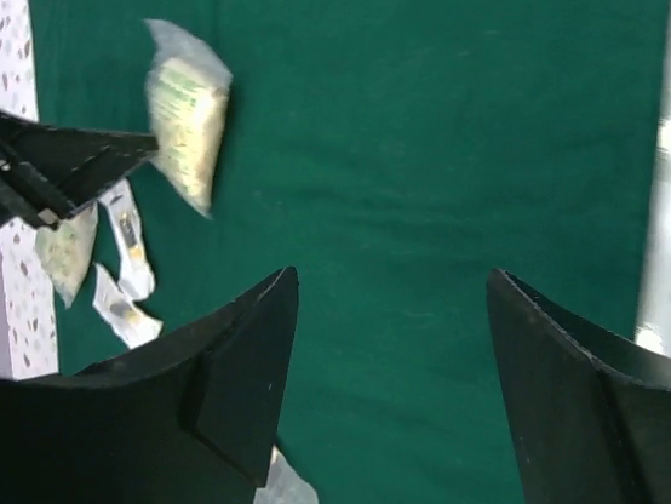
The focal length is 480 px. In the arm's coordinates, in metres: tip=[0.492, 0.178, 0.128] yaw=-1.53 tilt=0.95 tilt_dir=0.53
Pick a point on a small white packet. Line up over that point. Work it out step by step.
Small white packet: at (128, 322)
Where the gripper would land: (509, 244)
Gap right in the picture ≈ -0.363 m
Gap up in the picture ≈ -0.099 m
Picture right, in the arm's axes = (cos(yaw), sin(yaw)) = (cos(-1.53), sin(-1.53)) = (0.041, -0.999)
Picture up, in the arm's axes = (-sin(yaw), cos(yaw)) = (0.999, 0.041)
Move = gap right * picture right + gap up * picture up = -0.363 * (0.041, -0.999) + (-0.099) * (0.999, 0.041) = (-0.114, 0.359) m
Target = tip + move = (0.492, 0.178) + (-0.114, 0.359) = (0.378, 0.537) m
Distance to move = sqrt((-0.114)^2 + 0.359^2) = 0.377 m
Already lined up (within 0.02 m)? 0.377 >= 0.02, so no
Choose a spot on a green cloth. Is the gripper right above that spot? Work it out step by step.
Green cloth: at (443, 116)
Where the gripper would land: (509, 244)
Gap right in the picture ≈ -0.035 m
Gap up in the picture ≈ 0.064 m
Picture right, in the arm's axes = (cos(yaw), sin(yaw)) = (cos(-1.53), sin(-1.53)) = (0.041, -0.999)
Picture up, in the arm's axes = (-sin(yaw), cos(yaw)) = (0.999, 0.041)
Move = gap right * picture right + gap up * picture up = -0.035 * (0.041, -0.999) + 0.064 * (0.999, 0.041) = (0.063, 0.038) m
Target = tip + move = (0.492, 0.178) + (0.063, 0.038) = (0.555, 0.216) m
Distance to move = sqrt(0.063^2 + 0.038^2) = 0.074 m
Lined up (within 0.02 m)? 0.074 >= 0.02, so no
